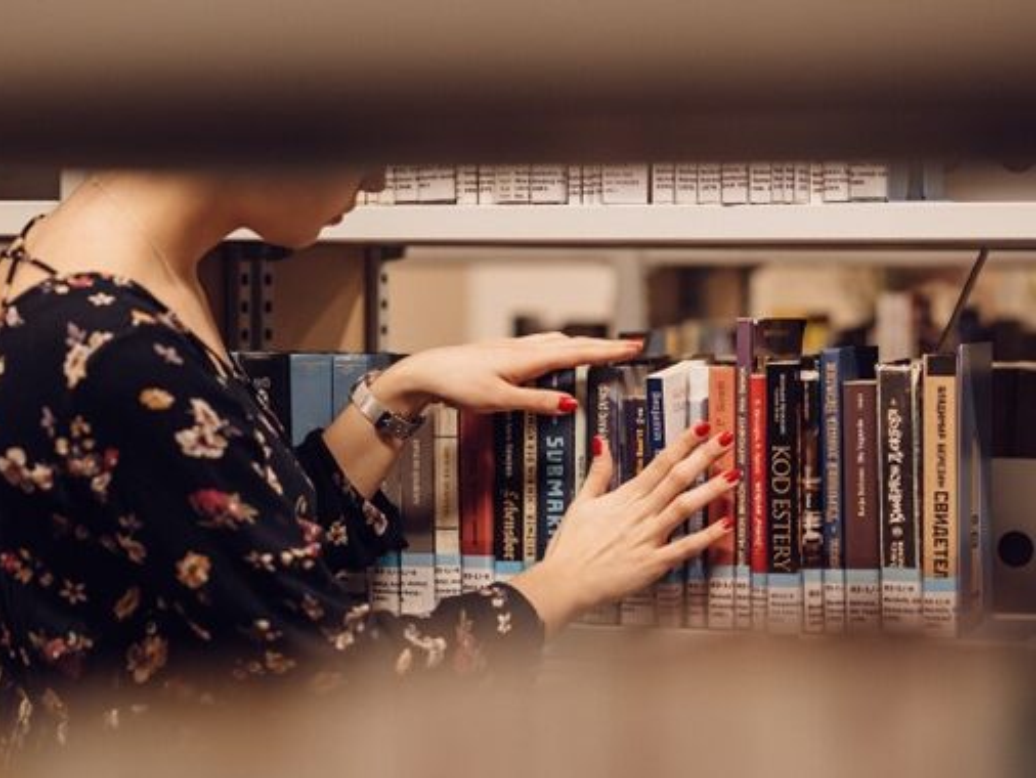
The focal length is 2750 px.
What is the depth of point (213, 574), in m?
1.720
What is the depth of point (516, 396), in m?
2.072
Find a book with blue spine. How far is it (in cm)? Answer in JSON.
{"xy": [836, 471], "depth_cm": 210.5}
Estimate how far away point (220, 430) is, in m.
1.726
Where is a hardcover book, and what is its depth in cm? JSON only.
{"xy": [899, 496], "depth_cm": 208.7}
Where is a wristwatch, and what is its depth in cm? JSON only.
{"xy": [381, 412], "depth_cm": 209.1}
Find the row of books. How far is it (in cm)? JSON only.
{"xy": [795, 504], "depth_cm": 211.0}
